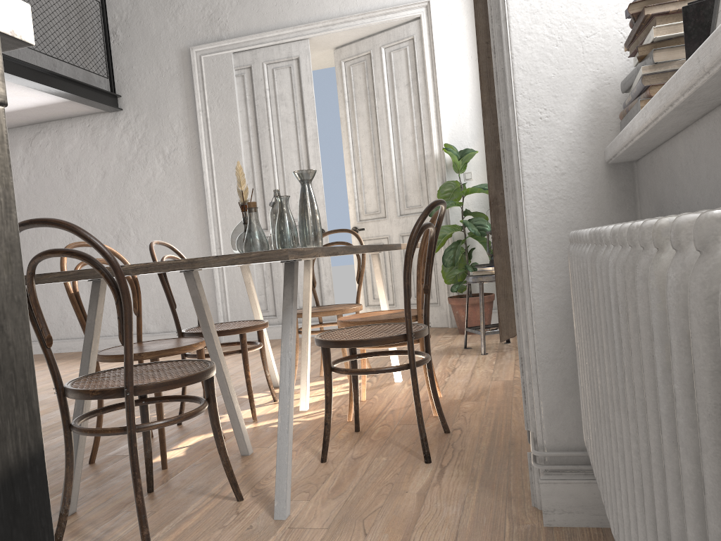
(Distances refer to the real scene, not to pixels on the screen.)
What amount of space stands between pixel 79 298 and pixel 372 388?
5.27 ft

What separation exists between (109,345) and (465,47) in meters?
4.63

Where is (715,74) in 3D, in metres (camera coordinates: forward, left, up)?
(0.70, -0.40, 0.23)

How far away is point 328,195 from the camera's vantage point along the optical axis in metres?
47.8

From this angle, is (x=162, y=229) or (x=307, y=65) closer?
(x=307, y=65)

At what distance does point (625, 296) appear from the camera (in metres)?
0.69

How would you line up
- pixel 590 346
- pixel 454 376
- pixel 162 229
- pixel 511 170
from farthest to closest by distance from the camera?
pixel 162 229
pixel 454 376
pixel 511 170
pixel 590 346

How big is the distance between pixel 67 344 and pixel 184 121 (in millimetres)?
2703

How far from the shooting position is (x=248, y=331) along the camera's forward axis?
3030mm

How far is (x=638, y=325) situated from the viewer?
58cm

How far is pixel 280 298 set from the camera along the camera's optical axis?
611cm

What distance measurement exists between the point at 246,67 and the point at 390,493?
5083 mm

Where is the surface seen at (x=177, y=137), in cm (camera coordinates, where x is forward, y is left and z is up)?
(627, 184, 139)

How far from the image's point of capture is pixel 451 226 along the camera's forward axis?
5294 mm

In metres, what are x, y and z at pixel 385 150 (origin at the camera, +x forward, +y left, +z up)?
(5.97, -0.24, 1.20)

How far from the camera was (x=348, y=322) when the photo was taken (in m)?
2.82

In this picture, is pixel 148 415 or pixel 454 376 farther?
pixel 454 376

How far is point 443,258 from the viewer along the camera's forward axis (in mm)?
5141

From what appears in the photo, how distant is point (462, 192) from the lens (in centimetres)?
519

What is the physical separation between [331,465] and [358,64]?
4.73m

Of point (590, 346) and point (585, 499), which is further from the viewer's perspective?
point (585, 499)

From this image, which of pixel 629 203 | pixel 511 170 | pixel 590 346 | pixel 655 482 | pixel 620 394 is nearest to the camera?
pixel 655 482

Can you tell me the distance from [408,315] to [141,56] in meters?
5.32
